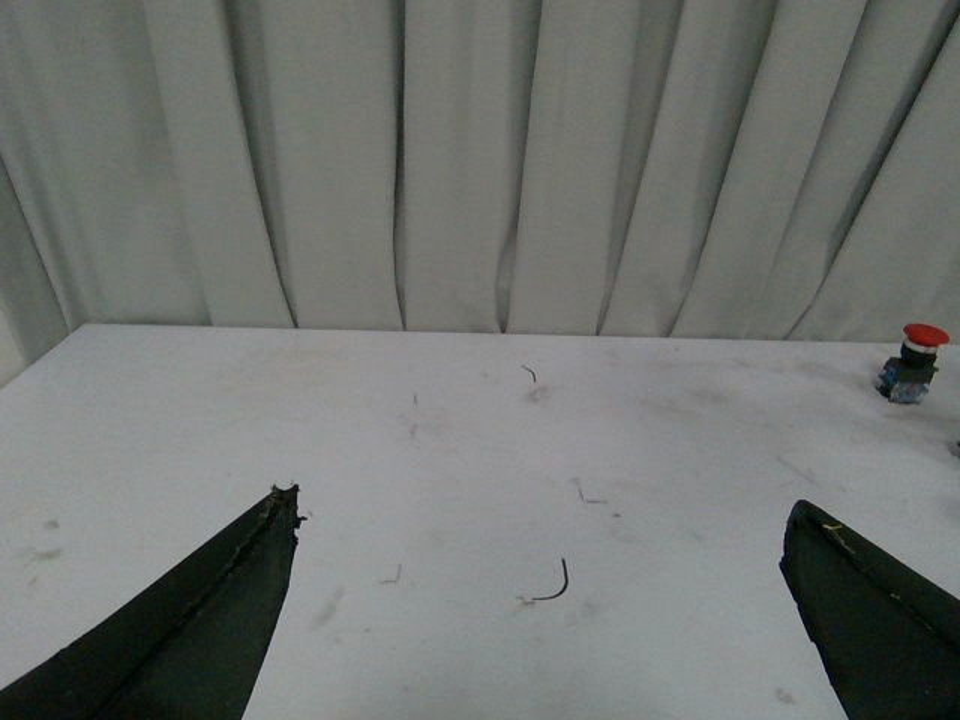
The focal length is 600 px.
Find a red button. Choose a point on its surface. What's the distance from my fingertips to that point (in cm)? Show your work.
Where the fingertips would meet: at (534, 493), depth ≈ 10.2 cm
Red button: at (914, 365), depth ≈ 58.6 cm
Ahead = object depth - fingertip depth = 58.6 - 10.2 = 48.4 cm
Right of the fingertips ≈ 41.9 cm
Down from the fingertips ≈ -2.4 cm
Straight-line distance = sqrt(ahead^2 + right^2 + down^2) = sqrt(48.4^2 + 41.9^2 + (-2.4)^2) = 64.1 cm
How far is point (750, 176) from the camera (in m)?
0.568
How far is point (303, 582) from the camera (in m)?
0.391
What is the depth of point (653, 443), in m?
0.537
